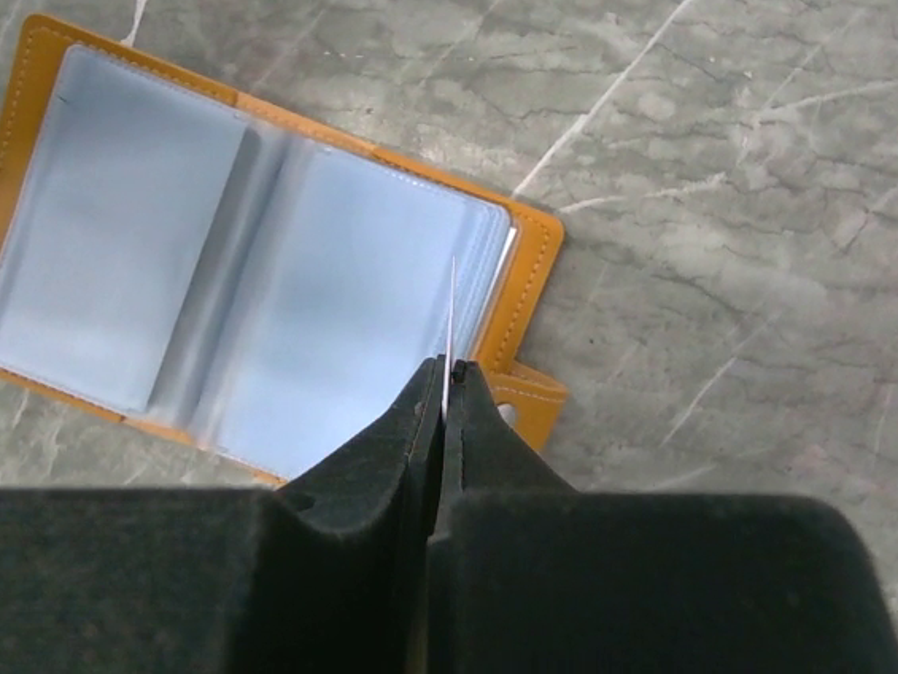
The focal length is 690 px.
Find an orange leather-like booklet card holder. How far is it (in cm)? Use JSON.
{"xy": [228, 264], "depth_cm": 19.5}
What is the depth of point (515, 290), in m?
0.192
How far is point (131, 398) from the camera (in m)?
0.197
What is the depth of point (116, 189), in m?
0.193
